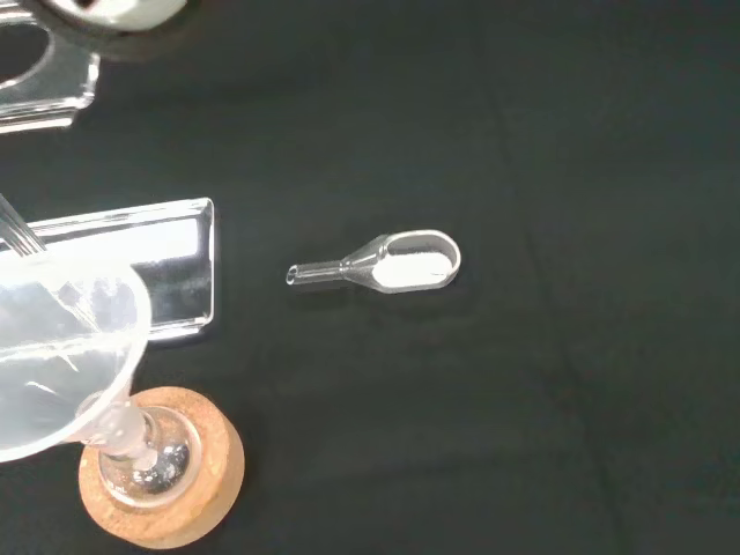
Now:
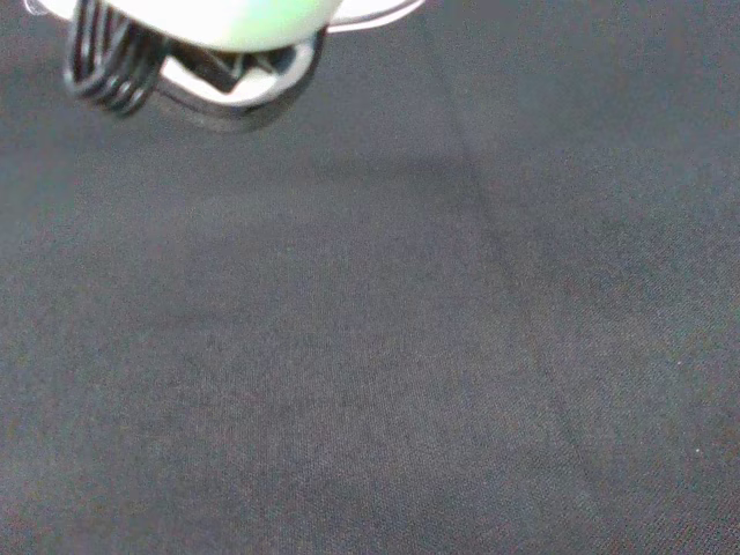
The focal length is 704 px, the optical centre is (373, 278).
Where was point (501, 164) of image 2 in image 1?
[541, 184]
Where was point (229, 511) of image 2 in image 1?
[413, 395]
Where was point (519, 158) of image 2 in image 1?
[552, 179]
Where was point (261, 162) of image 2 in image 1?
[390, 176]
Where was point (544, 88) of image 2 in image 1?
[569, 118]
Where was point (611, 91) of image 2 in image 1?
[612, 124]
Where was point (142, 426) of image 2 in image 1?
[360, 351]
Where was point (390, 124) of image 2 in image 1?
[469, 146]
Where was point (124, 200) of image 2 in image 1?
[310, 204]
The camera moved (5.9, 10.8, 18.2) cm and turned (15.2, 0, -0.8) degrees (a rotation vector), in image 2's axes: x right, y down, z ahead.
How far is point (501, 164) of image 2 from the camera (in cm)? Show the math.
Match in image 1: (541, 184)
Lens distortion: small
Without the rotation = (541, 184) rotated by (-15.2, 0, 0.8) degrees = (541, 374)
Shift in y = 374 - 164 = 210 px
Pixels from centre = 374 - 278 = 96 px
Depth = (focal length · move down - pixels from centre · move ahead) / shift = (704 · 10.8 - 96 · 18.2) / 210 = (7603.2 - 1747.2) / 210 = 5856 / 210 = 27.9 cm
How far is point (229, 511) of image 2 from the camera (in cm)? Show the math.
Match in image 1: (413, 395)
Lens distortion: small
Without the rotation = (413, 395) rotated by (-15.2, 0, 0.8) degrees = (413, 601)
Shift in x = 413 - 229 = 184 px
Pixels from centre = 413 - 373 = 40 px
Depth = (focal length · move right - pixels from centre · move ahead) / shift = (704 · 5.9 - 40 · 18.2) / 184 = (4153.6 - 728) / 184 = 3425.6 / 184 = 18.6 cm
